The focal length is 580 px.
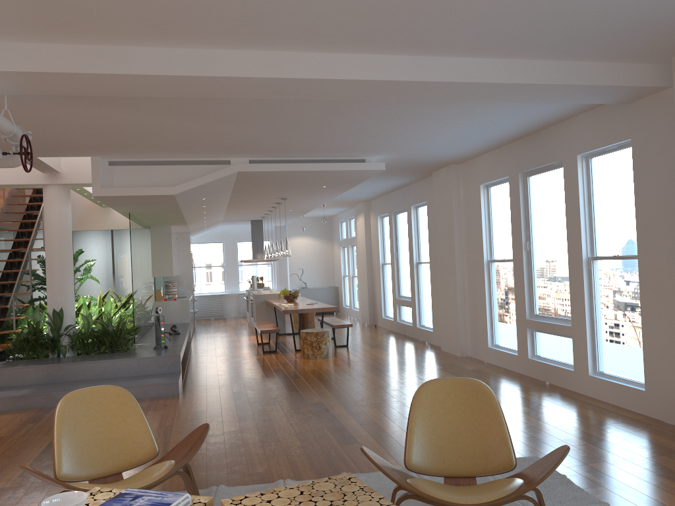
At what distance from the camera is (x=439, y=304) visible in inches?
349

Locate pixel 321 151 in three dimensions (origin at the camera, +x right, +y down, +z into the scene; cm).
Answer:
(-19, -118, 680)

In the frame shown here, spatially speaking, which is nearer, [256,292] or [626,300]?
[626,300]

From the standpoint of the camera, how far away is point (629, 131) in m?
4.95

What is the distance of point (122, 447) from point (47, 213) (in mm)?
5092

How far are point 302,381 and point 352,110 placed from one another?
345 centimetres

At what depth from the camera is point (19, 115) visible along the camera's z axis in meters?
4.71

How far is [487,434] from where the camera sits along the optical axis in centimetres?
302

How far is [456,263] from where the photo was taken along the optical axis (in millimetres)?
8221

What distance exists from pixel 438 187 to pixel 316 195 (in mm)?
2071

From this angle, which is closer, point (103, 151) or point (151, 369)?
point (103, 151)

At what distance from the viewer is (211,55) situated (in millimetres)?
3725

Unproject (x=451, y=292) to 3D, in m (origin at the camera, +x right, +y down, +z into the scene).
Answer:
(1.64, 0.56, 8.42)

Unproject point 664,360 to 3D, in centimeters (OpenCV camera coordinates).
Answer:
(262, 86, 468)

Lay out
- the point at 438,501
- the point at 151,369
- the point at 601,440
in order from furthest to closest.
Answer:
the point at 151,369
the point at 601,440
the point at 438,501

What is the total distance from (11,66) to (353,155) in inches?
168

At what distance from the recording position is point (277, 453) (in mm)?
4357

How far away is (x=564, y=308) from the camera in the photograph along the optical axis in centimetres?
609

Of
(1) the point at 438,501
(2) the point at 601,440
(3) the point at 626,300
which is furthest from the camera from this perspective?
(3) the point at 626,300

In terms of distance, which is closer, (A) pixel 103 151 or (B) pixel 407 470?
(B) pixel 407 470

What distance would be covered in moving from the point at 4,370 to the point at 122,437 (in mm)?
4253

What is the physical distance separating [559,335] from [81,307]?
640 centimetres

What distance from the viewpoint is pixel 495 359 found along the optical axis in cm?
746
